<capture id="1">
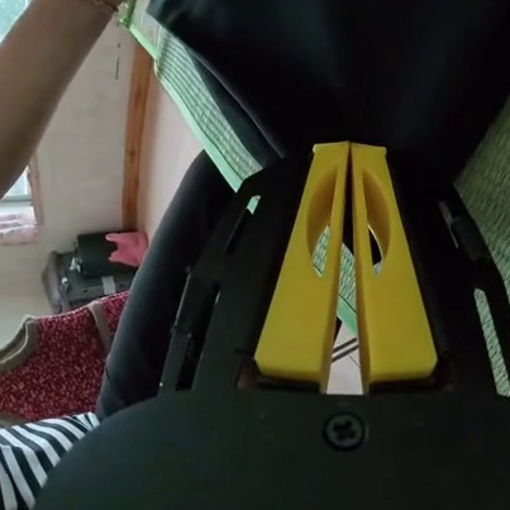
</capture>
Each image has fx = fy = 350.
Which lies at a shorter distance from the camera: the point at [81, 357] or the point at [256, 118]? point at [256, 118]
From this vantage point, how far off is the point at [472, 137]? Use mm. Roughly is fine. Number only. 162
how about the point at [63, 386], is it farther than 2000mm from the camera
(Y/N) N.
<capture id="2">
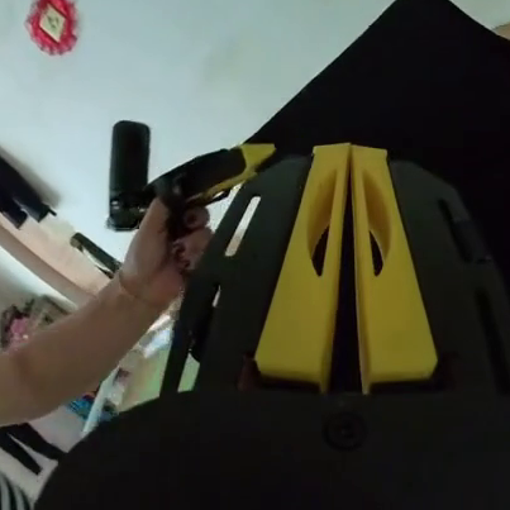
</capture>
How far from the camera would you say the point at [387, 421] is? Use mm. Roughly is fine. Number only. 52
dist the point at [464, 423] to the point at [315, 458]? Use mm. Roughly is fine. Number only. 24
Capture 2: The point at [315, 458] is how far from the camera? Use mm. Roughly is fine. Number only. 51
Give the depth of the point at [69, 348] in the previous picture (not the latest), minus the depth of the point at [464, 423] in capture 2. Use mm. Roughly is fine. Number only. 1138
